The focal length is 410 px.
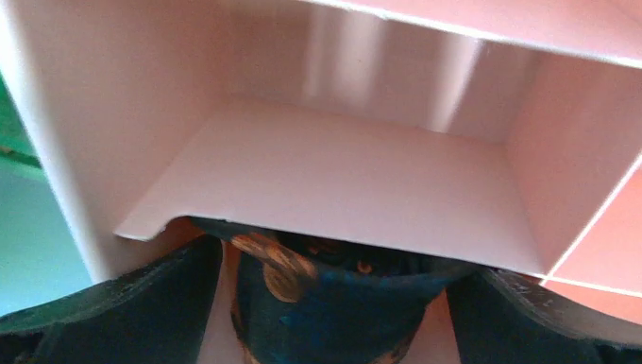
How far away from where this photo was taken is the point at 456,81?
0.443 ft

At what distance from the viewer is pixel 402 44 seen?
13.2 centimetres

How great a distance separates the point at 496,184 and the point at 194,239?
0.10 m

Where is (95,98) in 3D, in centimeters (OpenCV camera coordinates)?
(-4.7, -1.7, 8.8)

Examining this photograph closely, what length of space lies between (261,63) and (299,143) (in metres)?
0.03

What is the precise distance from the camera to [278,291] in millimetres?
108

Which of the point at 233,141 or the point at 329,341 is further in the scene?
the point at 233,141

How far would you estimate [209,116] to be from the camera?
0.14 metres

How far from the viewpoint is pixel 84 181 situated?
0.09 meters

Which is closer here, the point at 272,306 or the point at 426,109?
the point at 272,306

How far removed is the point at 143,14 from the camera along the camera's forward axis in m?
0.10

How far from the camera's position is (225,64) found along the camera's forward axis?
142 mm

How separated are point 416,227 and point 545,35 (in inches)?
2.23

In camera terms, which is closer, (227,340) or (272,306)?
(272,306)

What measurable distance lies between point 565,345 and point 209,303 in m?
0.11

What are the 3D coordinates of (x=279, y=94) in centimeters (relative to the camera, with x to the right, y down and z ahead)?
(-1.4, -3.1, 14.9)

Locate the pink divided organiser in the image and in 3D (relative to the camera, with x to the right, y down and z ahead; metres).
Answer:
(355, 168), at (0.011, -0.004, 0.127)

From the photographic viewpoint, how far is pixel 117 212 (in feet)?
0.33

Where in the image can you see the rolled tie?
(326, 338)
